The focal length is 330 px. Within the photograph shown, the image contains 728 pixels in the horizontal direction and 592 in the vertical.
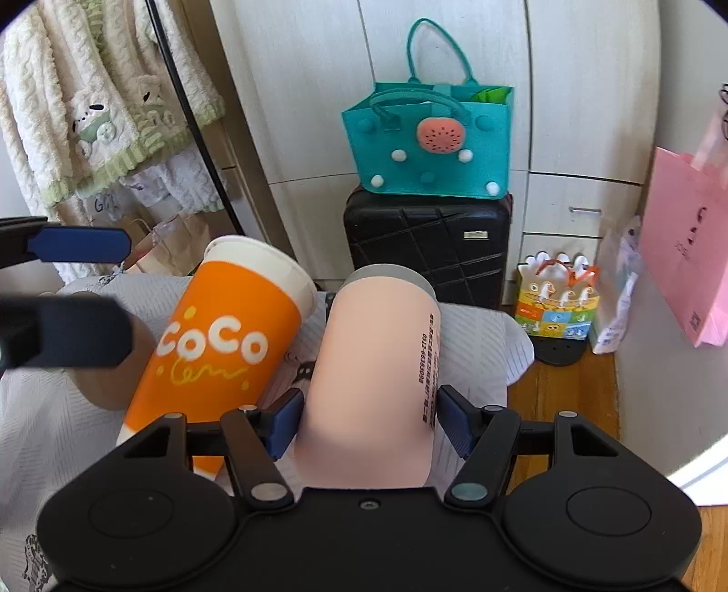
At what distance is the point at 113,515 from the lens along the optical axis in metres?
0.04

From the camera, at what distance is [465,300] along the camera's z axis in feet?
2.48

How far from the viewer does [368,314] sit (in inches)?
5.76

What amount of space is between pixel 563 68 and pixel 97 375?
88.7 centimetres

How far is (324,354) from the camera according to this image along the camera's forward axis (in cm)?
14.4

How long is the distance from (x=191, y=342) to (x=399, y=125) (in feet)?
1.70

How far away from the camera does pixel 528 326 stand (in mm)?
918

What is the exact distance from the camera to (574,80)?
495 millimetres

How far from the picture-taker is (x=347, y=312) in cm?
15.1

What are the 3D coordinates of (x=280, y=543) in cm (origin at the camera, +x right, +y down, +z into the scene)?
(-1.4, 3.6, 4.4)

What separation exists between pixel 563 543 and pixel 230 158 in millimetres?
1156

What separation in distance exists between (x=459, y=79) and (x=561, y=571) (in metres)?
0.78

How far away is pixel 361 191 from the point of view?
0.70 meters

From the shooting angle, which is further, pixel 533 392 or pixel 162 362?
pixel 533 392

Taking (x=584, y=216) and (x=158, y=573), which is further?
(x=584, y=216)

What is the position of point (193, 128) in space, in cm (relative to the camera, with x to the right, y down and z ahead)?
(-35.1, -38.6, 54.6)

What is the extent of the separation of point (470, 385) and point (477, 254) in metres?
0.53

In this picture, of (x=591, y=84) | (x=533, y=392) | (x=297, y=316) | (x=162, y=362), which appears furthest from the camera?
(x=533, y=392)

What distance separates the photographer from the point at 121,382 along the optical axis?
0.611 ft

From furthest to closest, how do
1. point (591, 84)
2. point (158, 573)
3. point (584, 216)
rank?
point (584, 216) > point (591, 84) > point (158, 573)

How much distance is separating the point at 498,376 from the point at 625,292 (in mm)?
782

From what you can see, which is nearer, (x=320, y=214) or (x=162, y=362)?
(x=162, y=362)

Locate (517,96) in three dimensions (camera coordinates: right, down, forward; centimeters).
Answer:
(33.0, -48.2, 57.1)
